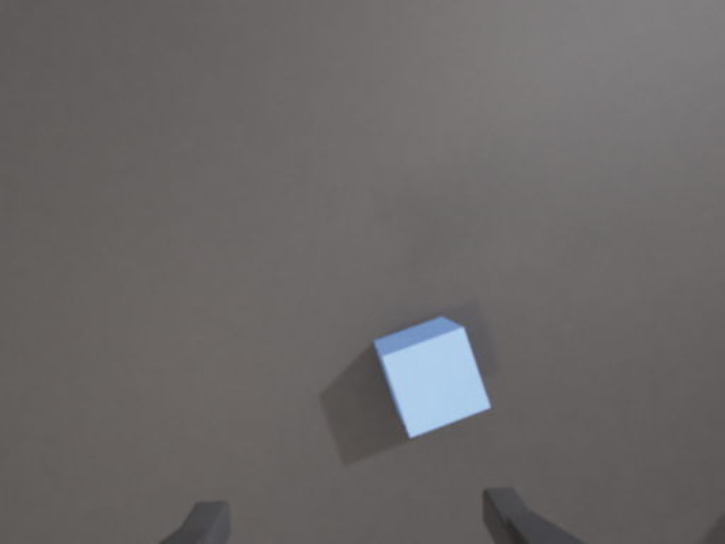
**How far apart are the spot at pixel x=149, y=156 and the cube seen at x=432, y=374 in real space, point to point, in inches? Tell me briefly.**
approx 7.9 inches

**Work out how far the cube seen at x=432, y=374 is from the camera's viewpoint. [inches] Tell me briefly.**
Around 9.3 inches.

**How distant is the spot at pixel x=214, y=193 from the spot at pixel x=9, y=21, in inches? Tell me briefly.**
About 5.7 inches.

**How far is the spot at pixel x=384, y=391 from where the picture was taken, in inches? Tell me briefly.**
11.0 inches or so.

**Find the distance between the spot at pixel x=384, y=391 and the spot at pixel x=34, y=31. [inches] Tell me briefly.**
About 11.3 inches.

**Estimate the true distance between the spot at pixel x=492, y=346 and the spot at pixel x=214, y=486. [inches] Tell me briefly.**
About 7.3 inches, straight-line.

